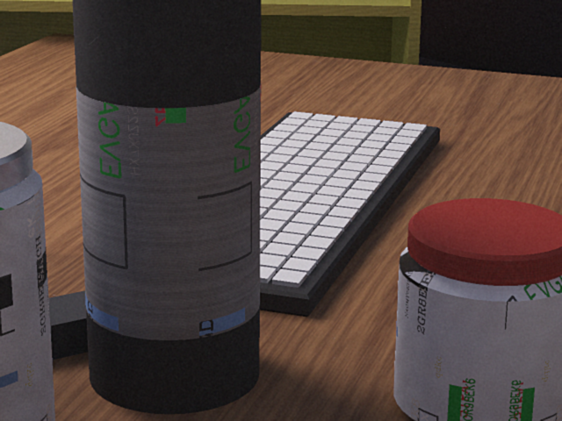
> The jar at pixel (x=480, y=313): more than 10 inches from the lens or not? True or false?
True.
> Which is the far one, the spot at pixel (x=81, y=320) or the spot at pixel (x=536, y=322)?
The spot at pixel (x=81, y=320).
> what is distance of the spot at pixel (x=199, y=86) to the camera
No need to be exact. Don't use digits.
Twenty-three inches.
> State how much farther from the camera the spot at pixel (x=278, y=81) is than the spot at pixel (x=140, y=269). No need to be exact. Don't use digits.
Twenty-five inches.
> Find the distance between the spot at pixel (x=91, y=59) and the camera. No need to be exact. Don't use digits.
Twenty-four inches.
> I'd like to know the distance between the jar at pixel (x=480, y=313) and the spot at pixel (x=278, y=81). No need to be exact. Don't use digits.
Twenty-seven inches.
> Measure the spot at pixel (x=199, y=86) to the spot at pixel (x=140, y=269), straight line. No need to be exact. Don't use digits.
Four inches.
